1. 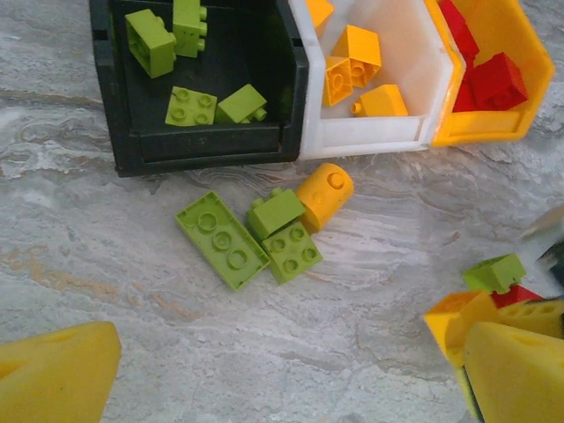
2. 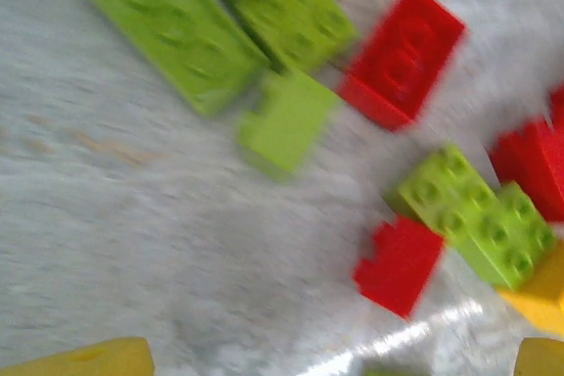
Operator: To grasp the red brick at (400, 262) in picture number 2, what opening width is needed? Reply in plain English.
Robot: It's about 0.9 inches across.
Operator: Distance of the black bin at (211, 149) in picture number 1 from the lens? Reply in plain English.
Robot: Close to 8.8 inches.
